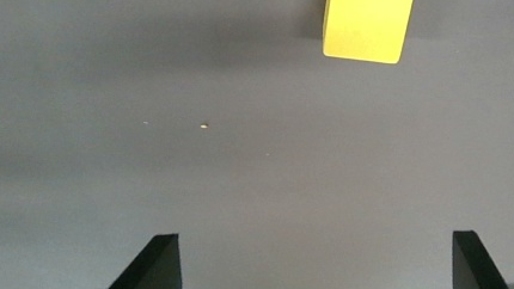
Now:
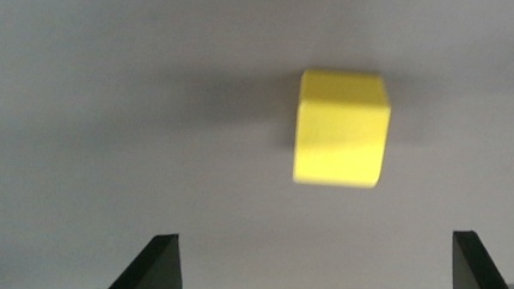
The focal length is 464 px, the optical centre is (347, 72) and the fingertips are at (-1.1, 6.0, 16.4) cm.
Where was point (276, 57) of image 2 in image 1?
out of view
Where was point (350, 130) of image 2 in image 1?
[376, 10]
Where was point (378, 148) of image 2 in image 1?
[401, 28]
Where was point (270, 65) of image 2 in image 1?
out of view
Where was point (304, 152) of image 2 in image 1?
[332, 27]
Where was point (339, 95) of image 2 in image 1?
out of view
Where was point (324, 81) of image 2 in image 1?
out of view
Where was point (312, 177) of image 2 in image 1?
[339, 52]
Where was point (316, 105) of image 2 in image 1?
out of view
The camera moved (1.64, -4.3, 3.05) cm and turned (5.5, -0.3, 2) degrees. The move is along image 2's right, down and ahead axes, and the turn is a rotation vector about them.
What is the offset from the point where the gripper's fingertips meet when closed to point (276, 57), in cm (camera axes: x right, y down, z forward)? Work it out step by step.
Match in image 1: out of view, so can't triangulate
Depth by eye ≈ 28.8 cm
Right of the camera = (x - centre x) · depth / focal length = (276 - 347) · 28.8 / 464 = -4.4 cm
Down from the camera = (y - centre y) · depth / focal length = (57 - 72) · 28.8 / 464 = -0.9 cm
From the fingertips = (right, down, depth) - fingertips = (-4.4, -0.9, 28.8) - (-1.1, 6.0, 16.4) = (-3.3, -6.9, 12.4) cm
If I closed now, would that point be between the fingertips? no
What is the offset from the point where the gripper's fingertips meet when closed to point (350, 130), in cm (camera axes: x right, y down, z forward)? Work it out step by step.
Match in image 1: (376, 10)
Lens distortion: small
With the camera's turn undone = (376, 10) rotated by (-5.5, 0.3, -2) degrees = (377, 54)
Shift in y = 54 - 130 = -76 px
Pixels from centre = 54 - 72 = -18 px
Depth = (focal length · move down - pixels from centre · move ahead) / shift = (464 · (-4.3) - (-18) · 3.05) / (-76) = (-1995.2 - (-54.9)) / (-76) = -1940.3 / (-76) = 25.5 cm
Right of the camera = (x - centre x) · depth / focal length = (350 - 347) · 25.5 / 464 = 0.2 cm
Down from the camera = (y - centre y) · depth / focal length = (130 - 72) · 25.5 / 464 = 3.2 cm
From the fingertips = (right, down, depth) - fingertips = (0.2, 3.2, 25.5) - (-1.1, 6.0, 16.4) = (1.3, -2.8, 9.1) cm
If I closed now, would that point be between the fingertips? no
